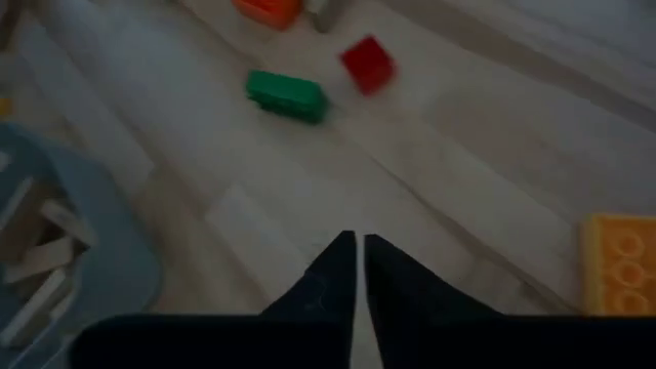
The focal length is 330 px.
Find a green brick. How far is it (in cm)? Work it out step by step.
Pixel: (287, 95)
Edges: (246, 83), (327, 107)
Size in pixels = sqrt((327 - 246)^2 + (107 - 83)^2) = 84 px
Real size: about 6.9 cm
Distance from the camera = focal length * real size / size in pixels = 330 * 6.9 / 84 = 27.1 cm
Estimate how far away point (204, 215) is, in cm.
29.2
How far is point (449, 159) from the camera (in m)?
0.244
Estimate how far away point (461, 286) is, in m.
0.220
